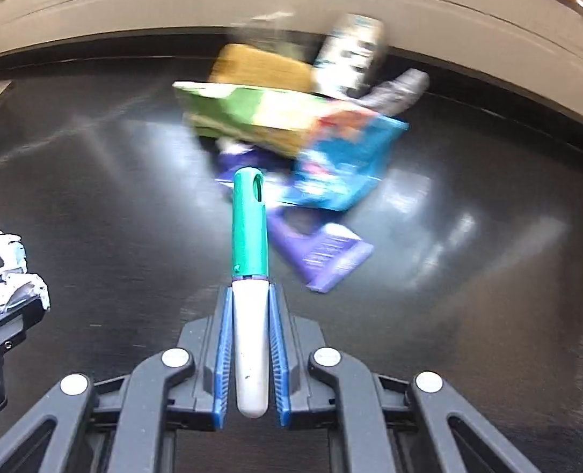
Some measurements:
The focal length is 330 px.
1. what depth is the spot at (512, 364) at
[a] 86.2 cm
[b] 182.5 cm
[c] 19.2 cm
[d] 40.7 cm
c
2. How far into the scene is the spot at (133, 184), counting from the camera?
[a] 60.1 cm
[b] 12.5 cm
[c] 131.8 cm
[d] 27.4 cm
d
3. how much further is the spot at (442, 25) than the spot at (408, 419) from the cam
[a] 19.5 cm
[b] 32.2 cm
a
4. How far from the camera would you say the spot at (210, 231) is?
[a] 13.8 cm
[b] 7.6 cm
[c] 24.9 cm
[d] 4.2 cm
c
